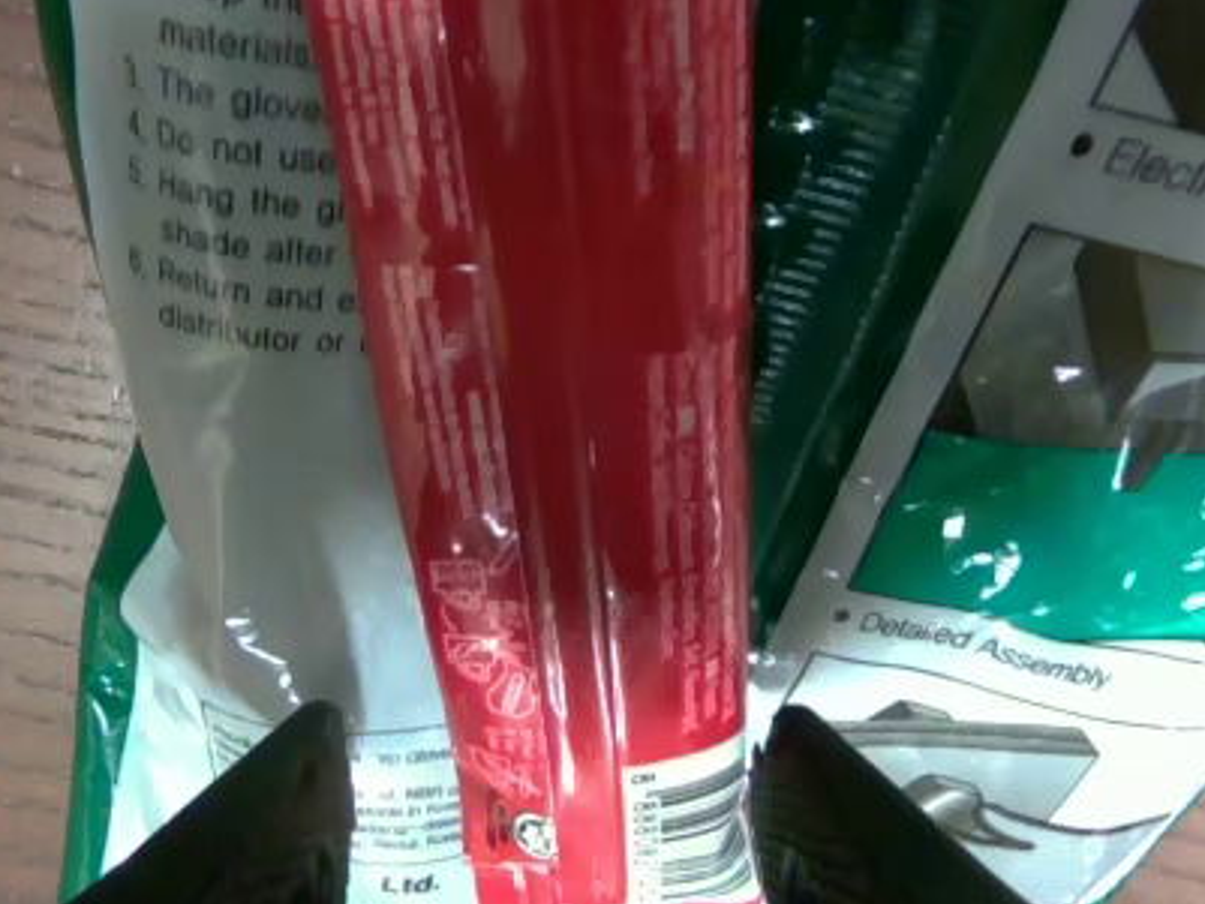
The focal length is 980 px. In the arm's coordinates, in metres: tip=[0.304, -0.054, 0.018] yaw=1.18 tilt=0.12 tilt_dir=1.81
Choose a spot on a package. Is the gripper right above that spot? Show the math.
Package: pixel (1182, 367)
Going straight down, the gripper lands at: (535, 757)
Error right in the picture ≈ 0.050 m
Error up in the picture ≈ 0.042 m
Picture right, in the arm's axes = (cos(yaw), sin(yaw)) = (cos(1.18), sin(1.18)) = (0.381, 0.925)
Picture up, in the arm's axes = (-sin(yaw), cos(yaw)) = (-0.925, 0.381)
Move = error right · picture right + error up · picture up = 0.050 · (0.381, 0.925) + 0.042 · (-0.925, 0.381) = (-0.020, 0.062) m
Goal = tip + move = (0.304, -0.054) + (-0.020, 0.062) = (0.284, 0.008) m
Length of the move = √((-0.020)² + 0.062²) = 0.065 m
Lined up (within 0.02 m)? 0.065 ≥ 0.02, so no
